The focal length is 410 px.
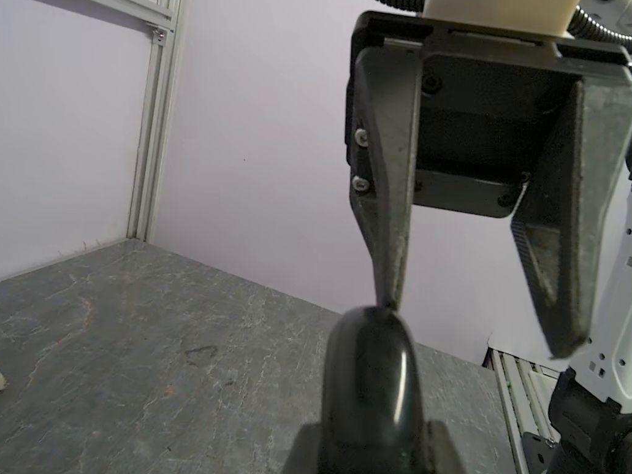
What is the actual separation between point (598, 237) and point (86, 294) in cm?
66.2

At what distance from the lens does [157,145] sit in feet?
2.758

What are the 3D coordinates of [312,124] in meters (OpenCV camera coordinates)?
(-0.002, -0.193, 0.750)

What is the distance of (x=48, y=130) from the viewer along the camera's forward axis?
0.654 m

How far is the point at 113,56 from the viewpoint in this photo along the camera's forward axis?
28.09 inches

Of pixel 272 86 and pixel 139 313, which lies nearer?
pixel 139 313

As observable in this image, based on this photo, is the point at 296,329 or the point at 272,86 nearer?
the point at 296,329

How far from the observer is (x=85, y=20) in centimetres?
64.4

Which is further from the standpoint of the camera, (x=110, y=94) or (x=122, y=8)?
(x=110, y=94)

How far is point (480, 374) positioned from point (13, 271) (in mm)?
726

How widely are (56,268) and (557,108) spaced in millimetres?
719

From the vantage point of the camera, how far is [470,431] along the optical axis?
1.727 feet

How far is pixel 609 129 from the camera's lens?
4.43 inches

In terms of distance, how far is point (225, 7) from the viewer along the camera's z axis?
75.9 centimetres

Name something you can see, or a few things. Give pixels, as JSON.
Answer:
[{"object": "black charging case", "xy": [369, 360]}]

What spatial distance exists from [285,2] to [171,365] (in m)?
0.579

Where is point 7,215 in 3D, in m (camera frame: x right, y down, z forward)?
(-0.426, -0.031, 0.633)

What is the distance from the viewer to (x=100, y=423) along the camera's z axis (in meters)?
0.431
